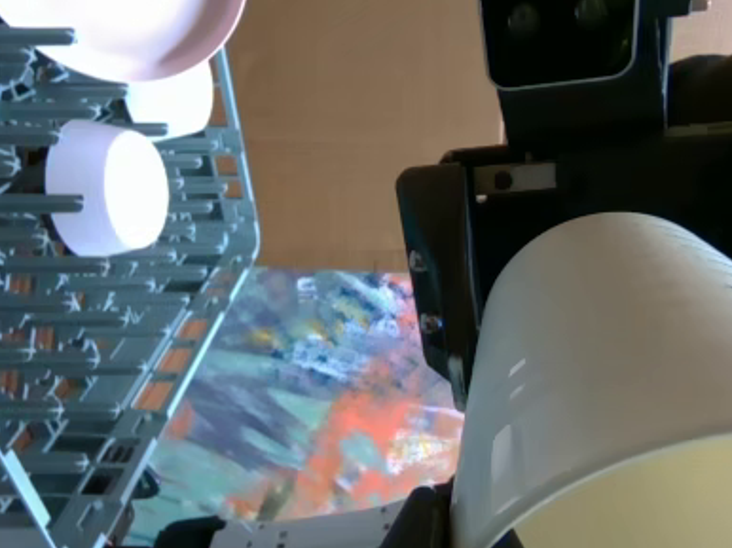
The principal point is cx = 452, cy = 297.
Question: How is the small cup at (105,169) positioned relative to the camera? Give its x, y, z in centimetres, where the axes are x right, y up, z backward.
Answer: (-26.5, 9.8, -47.0)

